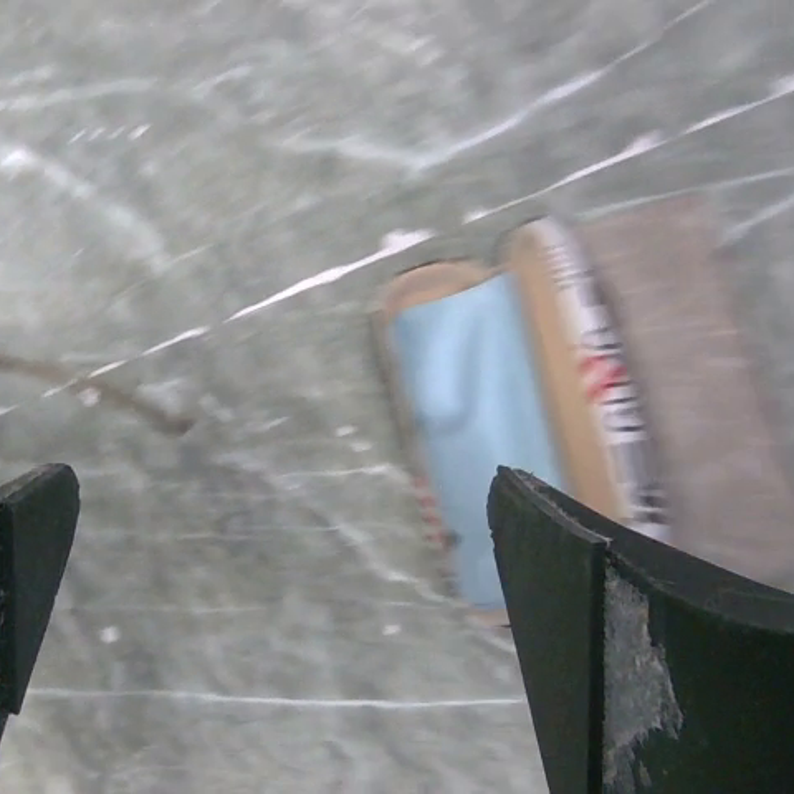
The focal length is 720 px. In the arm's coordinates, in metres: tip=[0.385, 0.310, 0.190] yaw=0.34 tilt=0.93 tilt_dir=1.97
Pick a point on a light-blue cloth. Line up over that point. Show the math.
Light-blue cloth: at (468, 368)
Spot straight below the gripper: (331, 455)
Offset right in the picture ~ 0.061 m
Offset up in the picture ~ 0.039 m
Picture right, in the arm's axes = (cos(yaw), sin(yaw)) = (cos(0.34), sin(0.34)) = (0.943, 0.333)
Picture up, in the arm's axes = (-sin(yaw), cos(yaw)) = (-0.333, 0.943)
Move = offset right * picture right + offset up * picture up = 0.061 * (0.943, 0.333) + 0.039 * (-0.333, 0.943) = (0.045, 0.057) m
New position = tip + move = (0.385, 0.310) + (0.045, 0.057) = (0.430, 0.367) m
Distance to move = sqrt(0.045**2 + 0.057**2) = 0.073 m
Lined up before moving (within 0.02 m)? 0.073 >= 0.02, so no
